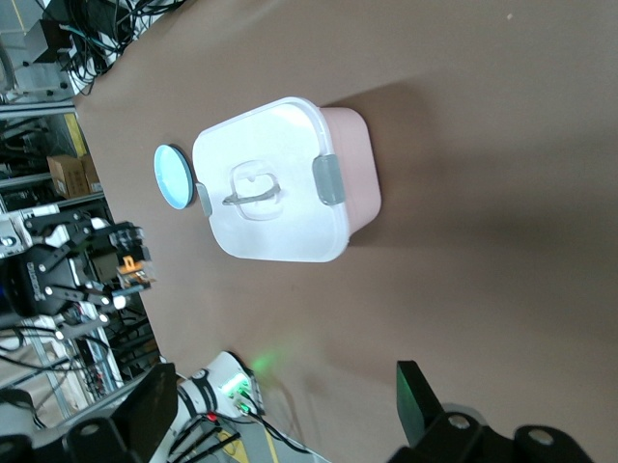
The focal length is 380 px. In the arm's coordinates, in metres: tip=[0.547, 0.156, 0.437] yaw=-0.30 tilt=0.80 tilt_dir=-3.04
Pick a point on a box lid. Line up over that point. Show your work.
Box lid: pixel (266, 166)
Spot straight below the gripper: (543, 178)
Gap right in the image: about -0.333 m
Gap up in the image: about -0.010 m, ignoring height (the point only appears above the landing spot because of the viewpoint)
Image right, in the arm's axes = (cos(yaw), sin(yaw)) = (cos(-0.30), sin(-0.30)) = (0.955, -0.296)
Image up, in the arm's axes = (-sin(yaw), cos(yaw)) = (0.296, 0.955)
Move = gap right * image right + gap up * image up = -0.333 * (0.955, -0.296) + (-0.010) * (0.296, 0.955) = (-0.321, 0.089) m
New position = tip + move = (0.547, 0.156) + (-0.321, 0.089) = (0.226, 0.245) m
Length of the move = sqrt((-0.321)^2 + 0.089^2) = 0.333 m
Lined up already (within 0.02 m)? 0.333 >= 0.02, so no
